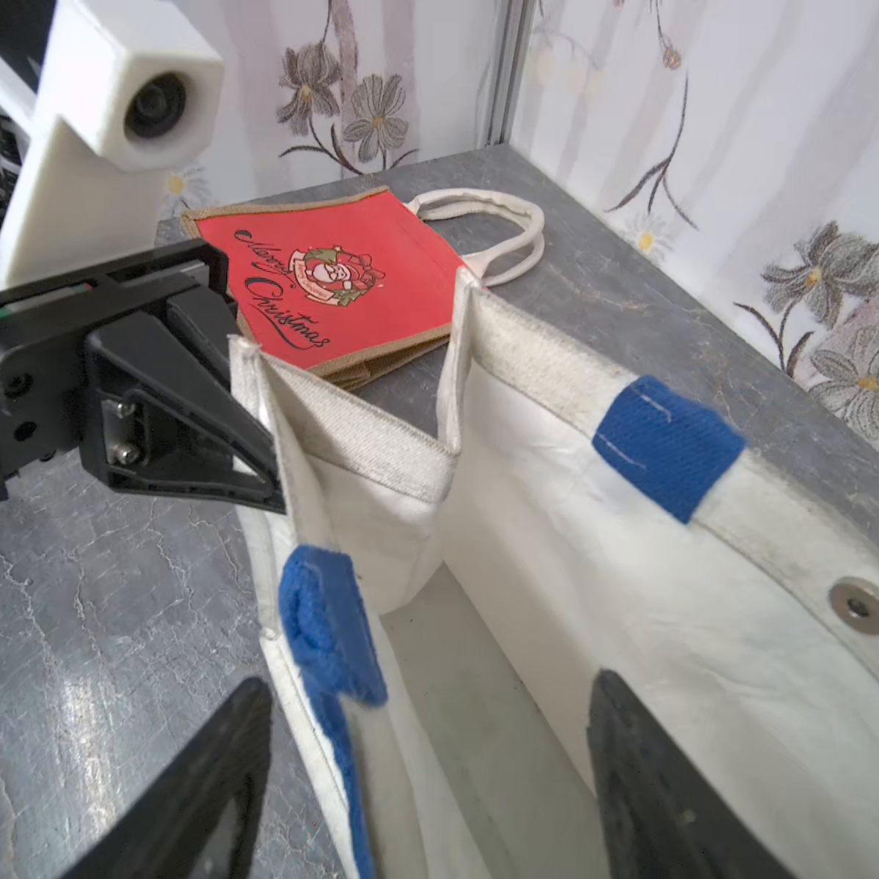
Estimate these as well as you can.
Is the canvas bag seen at (559, 450) less than 70 millimeters from where the fingers end? Yes or no? No
